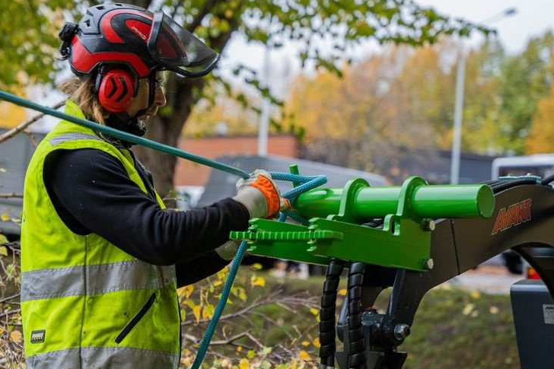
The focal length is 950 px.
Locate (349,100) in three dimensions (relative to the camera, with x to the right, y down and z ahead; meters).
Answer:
(3.50, -4.05, 46.01)

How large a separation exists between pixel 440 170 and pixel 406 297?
4688 centimetres

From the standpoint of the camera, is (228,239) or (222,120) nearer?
(228,239)

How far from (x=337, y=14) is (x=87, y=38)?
8312 mm

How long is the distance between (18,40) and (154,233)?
11.2 m

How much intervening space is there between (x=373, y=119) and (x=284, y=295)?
114 feet

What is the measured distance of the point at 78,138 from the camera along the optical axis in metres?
2.76

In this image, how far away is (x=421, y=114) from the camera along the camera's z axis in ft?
184

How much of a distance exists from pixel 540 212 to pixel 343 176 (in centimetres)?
2014

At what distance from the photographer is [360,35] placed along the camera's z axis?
10940 mm

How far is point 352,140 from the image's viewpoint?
44235mm

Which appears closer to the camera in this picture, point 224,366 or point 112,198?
point 112,198

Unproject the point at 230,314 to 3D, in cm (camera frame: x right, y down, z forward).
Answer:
(-24, 68, 492)

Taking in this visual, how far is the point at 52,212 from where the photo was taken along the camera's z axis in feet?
8.96

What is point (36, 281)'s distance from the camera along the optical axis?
8.96 feet

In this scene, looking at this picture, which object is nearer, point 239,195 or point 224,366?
point 239,195

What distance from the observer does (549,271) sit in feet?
12.1

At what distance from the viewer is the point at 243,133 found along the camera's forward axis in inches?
1938

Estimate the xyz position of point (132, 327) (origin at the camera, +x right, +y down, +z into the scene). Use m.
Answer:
(-0.42, 0.41, 2.72)

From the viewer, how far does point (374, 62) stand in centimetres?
5032

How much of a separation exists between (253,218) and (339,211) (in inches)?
11.1

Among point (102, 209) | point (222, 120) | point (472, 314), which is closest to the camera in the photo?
point (102, 209)

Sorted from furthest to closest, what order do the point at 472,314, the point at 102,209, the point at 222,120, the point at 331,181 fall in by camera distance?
the point at 222,120
the point at 331,181
the point at 472,314
the point at 102,209
